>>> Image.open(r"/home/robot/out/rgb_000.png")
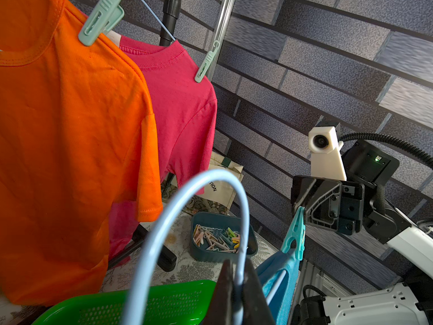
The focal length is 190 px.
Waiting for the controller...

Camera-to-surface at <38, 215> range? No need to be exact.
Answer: 37 cm
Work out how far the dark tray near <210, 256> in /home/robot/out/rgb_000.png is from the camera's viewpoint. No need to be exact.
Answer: 63 cm
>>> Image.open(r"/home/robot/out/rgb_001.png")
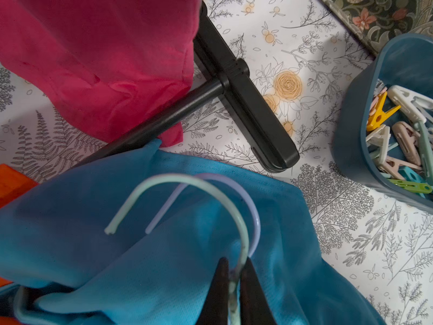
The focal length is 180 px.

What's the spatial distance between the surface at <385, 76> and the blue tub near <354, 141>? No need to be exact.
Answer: 13 cm
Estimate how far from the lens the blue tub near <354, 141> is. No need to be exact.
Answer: 18 cm
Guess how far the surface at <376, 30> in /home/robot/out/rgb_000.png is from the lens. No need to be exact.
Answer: 51 cm
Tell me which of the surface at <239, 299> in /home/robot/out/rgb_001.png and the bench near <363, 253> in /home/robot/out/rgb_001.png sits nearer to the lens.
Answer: The surface at <239, 299> in /home/robot/out/rgb_001.png
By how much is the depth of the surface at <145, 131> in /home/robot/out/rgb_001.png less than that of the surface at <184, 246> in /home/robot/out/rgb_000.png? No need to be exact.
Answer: 47 cm
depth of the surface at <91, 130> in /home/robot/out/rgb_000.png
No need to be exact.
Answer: 26 cm
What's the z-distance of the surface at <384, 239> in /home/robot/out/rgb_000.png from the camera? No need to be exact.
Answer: 30 cm
